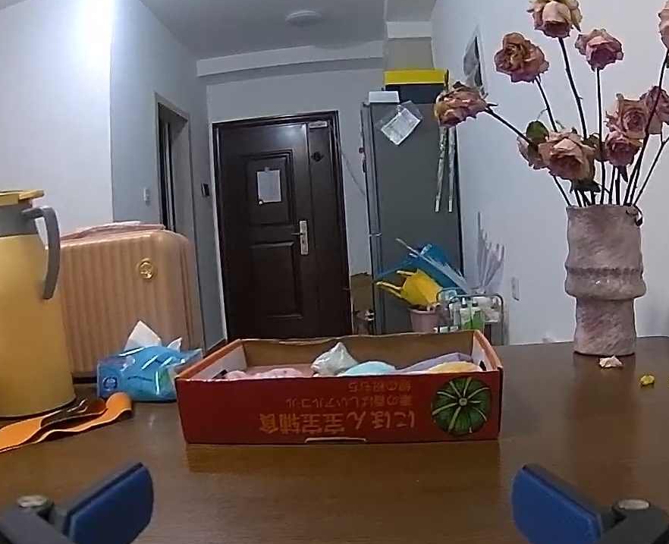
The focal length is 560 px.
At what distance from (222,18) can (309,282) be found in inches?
95.50

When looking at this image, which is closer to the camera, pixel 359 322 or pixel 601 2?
pixel 601 2

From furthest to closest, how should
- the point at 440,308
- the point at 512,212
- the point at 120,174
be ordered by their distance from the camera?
the point at 120,174
the point at 440,308
the point at 512,212

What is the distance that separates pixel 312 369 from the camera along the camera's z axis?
2.296ft

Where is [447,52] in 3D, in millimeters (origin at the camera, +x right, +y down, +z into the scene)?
(678, -1352, 3229)

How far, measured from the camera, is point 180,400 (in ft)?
1.78

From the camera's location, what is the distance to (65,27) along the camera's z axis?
9.529 feet

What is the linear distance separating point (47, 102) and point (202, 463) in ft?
10.26

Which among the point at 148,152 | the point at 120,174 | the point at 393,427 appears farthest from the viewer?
the point at 148,152

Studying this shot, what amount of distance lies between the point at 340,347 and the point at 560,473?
1.128 ft

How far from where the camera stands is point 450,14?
300.8cm

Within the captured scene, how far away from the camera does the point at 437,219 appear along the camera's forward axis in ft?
10.94

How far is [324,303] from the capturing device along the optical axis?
5.10 metres

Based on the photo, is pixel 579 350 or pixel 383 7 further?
pixel 383 7

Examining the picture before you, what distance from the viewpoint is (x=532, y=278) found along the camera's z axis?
1.92 meters

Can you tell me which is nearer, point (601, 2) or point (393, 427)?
point (393, 427)

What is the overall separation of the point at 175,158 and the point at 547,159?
3867 millimetres

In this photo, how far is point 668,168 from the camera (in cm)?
91.4

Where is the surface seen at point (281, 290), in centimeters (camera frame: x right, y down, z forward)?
(-47.7, 17.0, 511.0)

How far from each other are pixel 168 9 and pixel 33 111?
1271 millimetres

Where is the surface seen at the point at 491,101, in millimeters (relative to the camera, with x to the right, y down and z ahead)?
(673, -749, 2303)

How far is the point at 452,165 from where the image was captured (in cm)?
330.5

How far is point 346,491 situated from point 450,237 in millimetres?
3018
